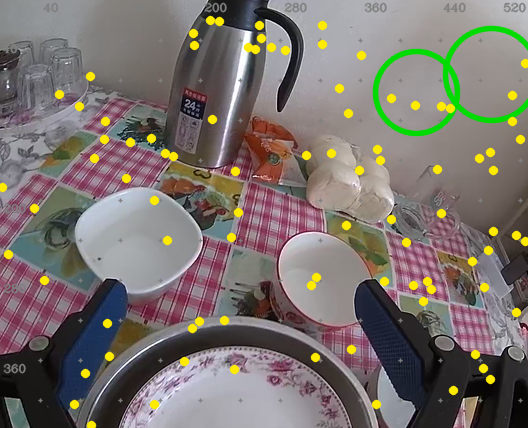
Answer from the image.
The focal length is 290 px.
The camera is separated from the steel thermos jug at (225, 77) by 34 centimeters.
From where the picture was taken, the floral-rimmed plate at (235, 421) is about 19 centimeters away.
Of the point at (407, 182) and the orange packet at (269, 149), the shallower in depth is the orange packet at (269, 149).
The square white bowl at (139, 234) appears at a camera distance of 31 centimeters.
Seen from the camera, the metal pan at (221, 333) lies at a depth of 21 centimeters.
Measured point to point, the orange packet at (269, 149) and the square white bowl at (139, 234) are 23 centimeters apart.
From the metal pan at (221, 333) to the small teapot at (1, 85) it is 55 centimeters.
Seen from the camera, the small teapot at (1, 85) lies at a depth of 32 centimeters.
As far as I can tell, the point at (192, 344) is 20 centimeters from the camera.
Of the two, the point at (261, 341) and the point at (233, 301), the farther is the point at (233, 301).
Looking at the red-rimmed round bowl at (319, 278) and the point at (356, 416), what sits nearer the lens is the point at (356, 416).
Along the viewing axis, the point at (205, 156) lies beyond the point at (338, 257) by 9 centimeters.
